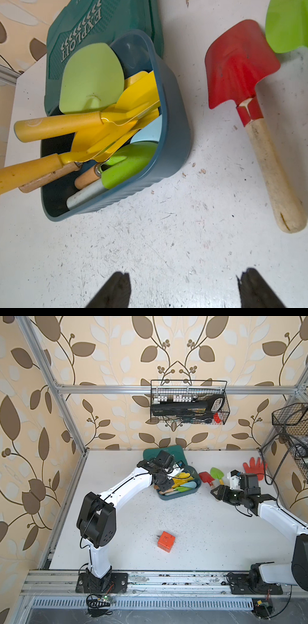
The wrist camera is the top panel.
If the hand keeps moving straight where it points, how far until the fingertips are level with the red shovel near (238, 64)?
5.7 in
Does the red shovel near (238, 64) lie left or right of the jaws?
right
